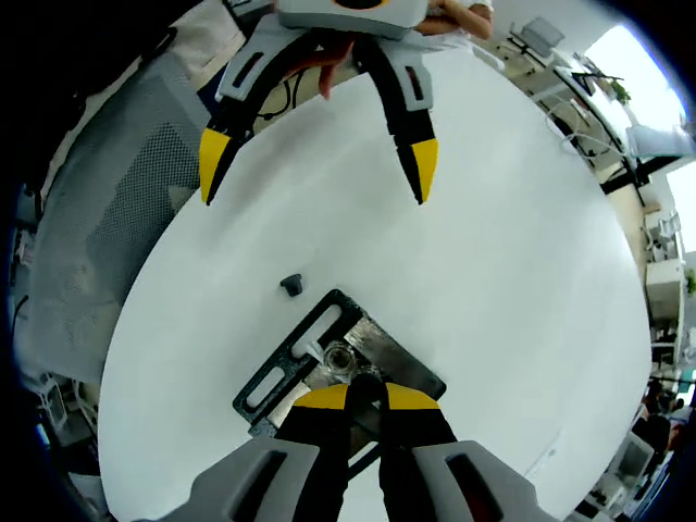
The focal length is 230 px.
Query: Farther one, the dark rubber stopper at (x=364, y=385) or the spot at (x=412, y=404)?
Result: dark rubber stopper at (x=364, y=385)
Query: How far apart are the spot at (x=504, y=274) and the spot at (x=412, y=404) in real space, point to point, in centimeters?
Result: 18.7
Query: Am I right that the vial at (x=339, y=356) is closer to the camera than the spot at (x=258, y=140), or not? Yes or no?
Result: Yes.
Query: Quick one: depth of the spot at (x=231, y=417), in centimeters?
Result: 16.9
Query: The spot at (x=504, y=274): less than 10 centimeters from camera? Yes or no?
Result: No.
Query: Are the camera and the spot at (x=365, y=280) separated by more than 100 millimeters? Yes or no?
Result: Yes.
